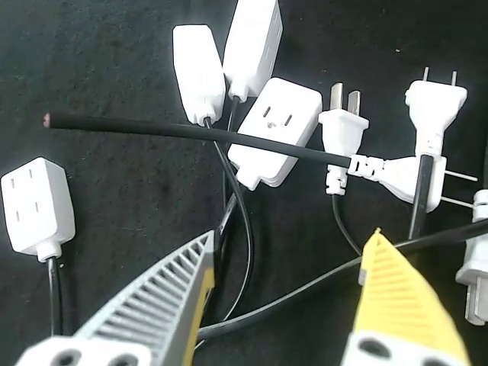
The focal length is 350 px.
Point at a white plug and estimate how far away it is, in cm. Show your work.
Location: (40, 216)
Edge pixels: (30, 161), (46, 258)
Size in pixels = sqrt((46 - 30)^2 + (258 - 161)^2) = 98 px
Actual size: about 5.5 cm
Depth = focal length * actual size / size in pixels = 350 * 5.5 / 98 = 19.6 cm
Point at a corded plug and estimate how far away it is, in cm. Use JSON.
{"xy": [435, 103], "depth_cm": 15.6}
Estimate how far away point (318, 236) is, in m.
0.162
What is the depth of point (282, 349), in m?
0.151
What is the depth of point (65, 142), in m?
0.217
